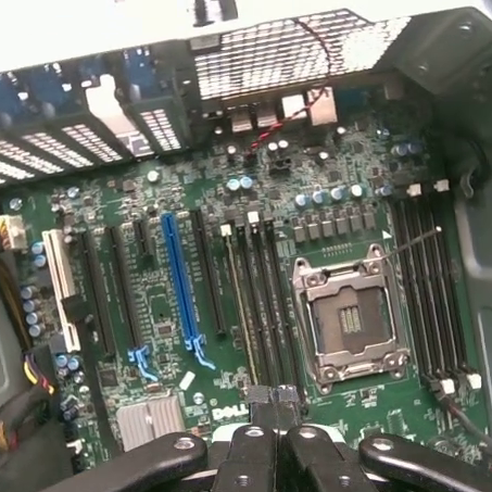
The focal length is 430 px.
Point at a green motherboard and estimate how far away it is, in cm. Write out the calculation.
Pixel: (305, 211)
Edge pixels: (60, 357), (460, 264)
Span in pixels = sqrt((460 - 60)**2 + (357 - 264)**2) = 411 px
True span ~ 30.1 cm
Distance = focal length * true span / span in pixels = 430 * 30.1 / 411 = 31.5 cm
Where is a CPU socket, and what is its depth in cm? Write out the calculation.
Pixel: (347, 303)
Edge pixels: (341, 264), (360, 376)
Span in pixels = sqrt((360 - 341)**2 + (376 - 264)**2) = 114 px
True span ~ 8.3 cm
Distance = focal length * true span / span in pixels = 430 * 8.3 / 114 = 31.3 cm
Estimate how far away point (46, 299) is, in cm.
30.8
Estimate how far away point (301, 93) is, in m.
0.283
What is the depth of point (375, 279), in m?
0.311
